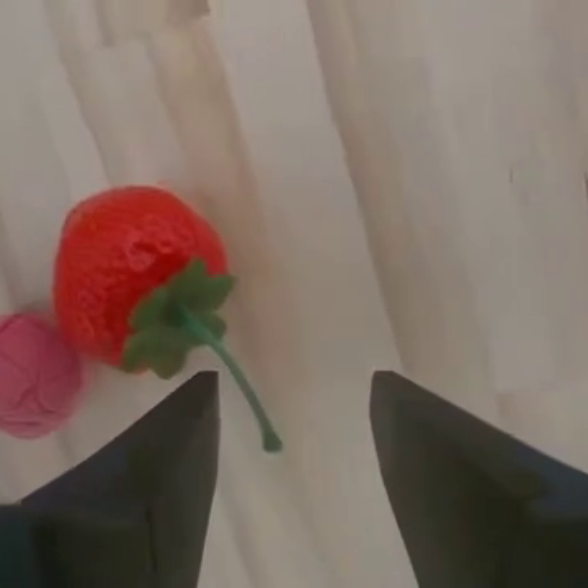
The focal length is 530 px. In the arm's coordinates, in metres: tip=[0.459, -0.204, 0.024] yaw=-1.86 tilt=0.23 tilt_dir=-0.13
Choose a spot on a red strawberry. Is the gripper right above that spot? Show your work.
Red strawberry: pixel (136, 286)
Spot straight below the gripper: (297, 350)
Gap right in the image ~ -0.033 m
Gap up in the image ~ 0.020 m
Image right, in the arm's axes = (cos(yaw), sin(yaw)) = (cos(-1.86), sin(-1.86)) = (-0.285, -0.958)
Image up, in the arm's axes = (-sin(yaw), cos(yaw)) = (0.958, -0.285)
Move = gap right * image right + gap up * image up = -0.033 * (-0.285, -0.958) + 0.020 * (0.958, -0.285) = (0.029, 0.026) m
Target = tip + move = (0.459, -0.204) + (0.029, 0.026) = (0.488, -0.178) m
Length of the move = sqrt(0.029**2 + 0.026**2) = 0.039 m
Lined up (within 0.02 m)? 0.039 >= 0.02, so no
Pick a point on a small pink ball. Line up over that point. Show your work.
Small pink ball: pixel (20, 373)
Spot straight below the gripper: (297, 350)
Gap right in the image ~ -0.067 m
Gap up in the image ~ -0.003 m
Image right, in the arm's axes = (cos(yaw), sin(yaw)) = (cos(-1.86), sin(-1.86)) = (-0.285, -0.958)
Image up, in the arm's axes = (-sin(yaw), cos(yaw)) = (0.958, -0.285)
Move = gap right * image right + gap up * image up = -0.067 * (-0.285, -0.958) + (-0.003) * (0.958, -0.285) = (0.016, 0.065) m
Target = tip + move = (0.459, -0.204) + (0.016, 0.065) = (0.475, -0.139) m
Length of the move = sqrt(0.016**2 + 0.065**2) = 0.067 m
Already lined up (within 0.02 m)? 0.067 >= 0.02, so no
